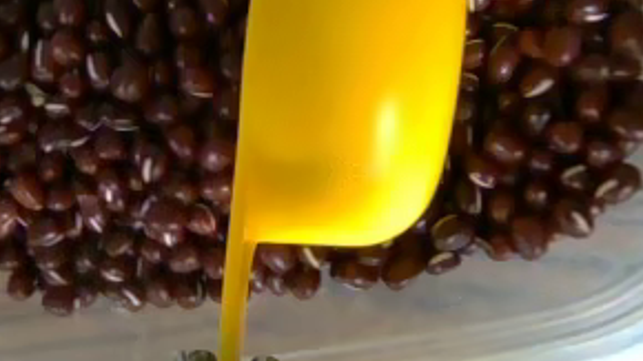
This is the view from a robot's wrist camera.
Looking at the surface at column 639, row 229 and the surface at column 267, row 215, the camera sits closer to the surface at column 267, row 215.
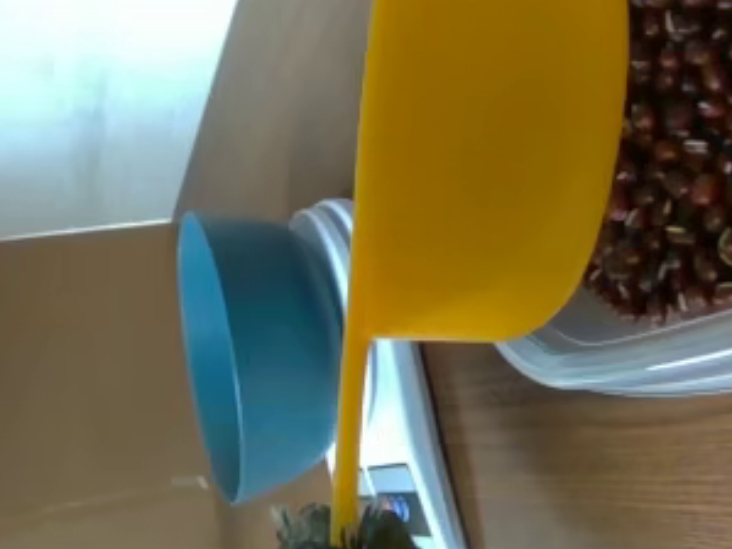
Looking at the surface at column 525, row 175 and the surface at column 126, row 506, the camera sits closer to the surface at column 525, row 175.
